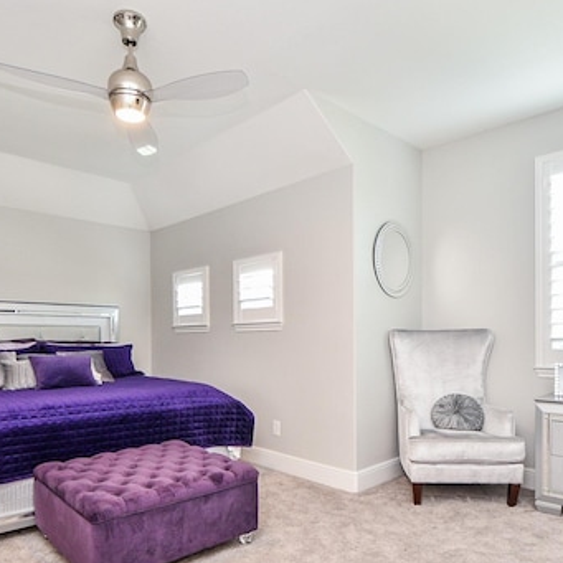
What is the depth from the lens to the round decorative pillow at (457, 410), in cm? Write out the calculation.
Opposite edges: (430, 414), (484, 414)
Physical span across the view ≈ 39.9 cm
Span in pixels = 484 − 430 = 54 px
Focal length ≈ 470 px
Distance = focal length × physical span / span in pixels = 470 × 39.9 / 54 = 347.3 cm
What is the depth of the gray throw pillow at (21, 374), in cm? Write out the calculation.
Opposite edges: (3, 373), (34, 373)
Physical span across the view ≈ 23.1 cm
Span in pixels = 34 − 3 = 31 px
Distance = focal length × physical span / span in pixels = 470 × 23.1 / 31 = 350.2 cm
